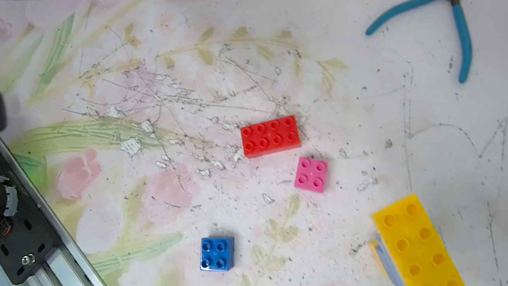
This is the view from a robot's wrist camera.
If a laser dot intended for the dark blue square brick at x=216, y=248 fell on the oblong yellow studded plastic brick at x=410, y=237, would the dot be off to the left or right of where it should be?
right
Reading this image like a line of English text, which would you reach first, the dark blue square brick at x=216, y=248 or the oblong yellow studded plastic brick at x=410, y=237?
the dark blue square brick
